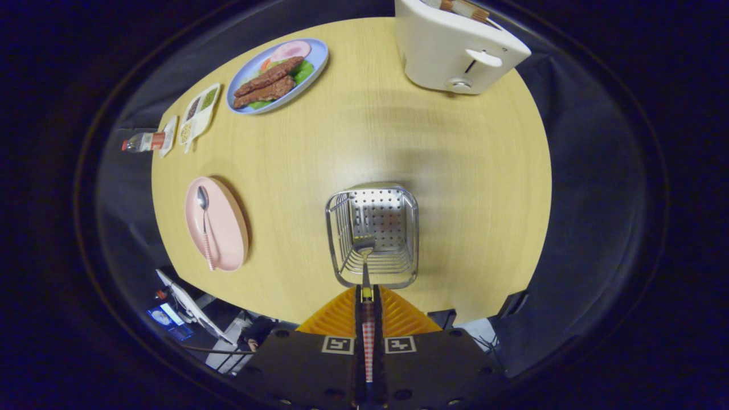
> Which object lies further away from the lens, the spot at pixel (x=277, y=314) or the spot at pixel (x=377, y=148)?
spot at pixel (x=277, y=314)
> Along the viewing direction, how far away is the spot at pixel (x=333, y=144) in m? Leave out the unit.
0.236
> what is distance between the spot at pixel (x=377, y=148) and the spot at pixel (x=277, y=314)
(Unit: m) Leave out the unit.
0.446
